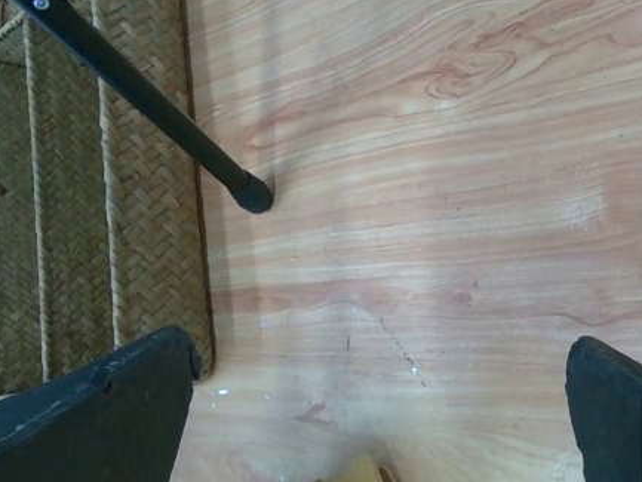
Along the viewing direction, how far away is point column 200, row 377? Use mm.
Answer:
394 mm.
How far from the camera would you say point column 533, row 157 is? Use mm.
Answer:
259 mm.
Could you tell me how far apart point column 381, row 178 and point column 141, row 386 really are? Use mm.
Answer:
207 mm.
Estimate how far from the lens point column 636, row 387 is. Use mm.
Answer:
97 mm.
